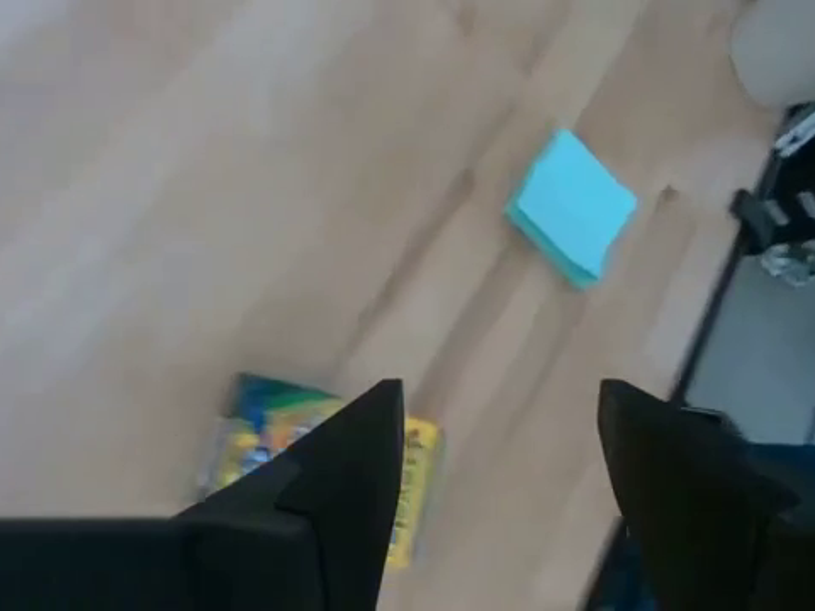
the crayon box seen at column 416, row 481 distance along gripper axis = 13 cm
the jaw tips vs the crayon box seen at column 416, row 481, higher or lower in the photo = higher
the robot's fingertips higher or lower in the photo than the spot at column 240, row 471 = higher
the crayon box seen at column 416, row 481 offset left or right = left 3 cm
